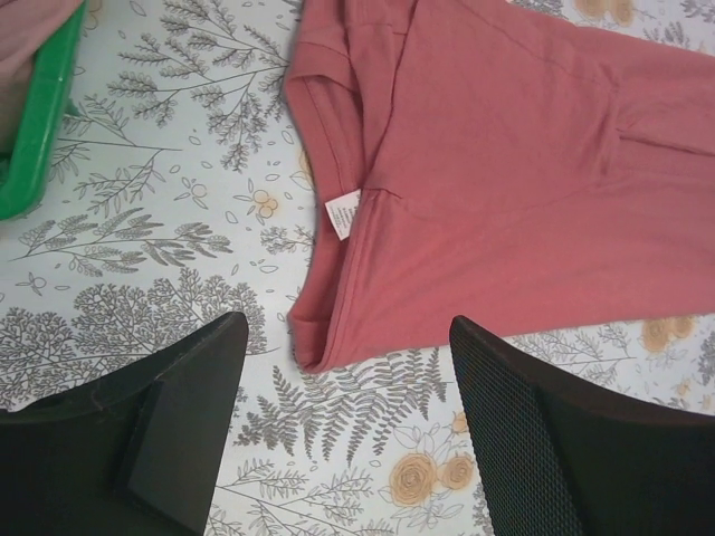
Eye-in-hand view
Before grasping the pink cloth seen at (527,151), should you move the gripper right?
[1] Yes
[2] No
1
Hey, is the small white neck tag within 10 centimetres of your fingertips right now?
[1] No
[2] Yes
1
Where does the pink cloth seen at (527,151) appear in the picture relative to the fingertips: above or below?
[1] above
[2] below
1
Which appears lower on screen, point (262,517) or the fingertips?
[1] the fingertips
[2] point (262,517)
2
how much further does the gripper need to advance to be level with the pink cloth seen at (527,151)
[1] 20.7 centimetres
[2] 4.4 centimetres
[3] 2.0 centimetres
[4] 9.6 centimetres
1
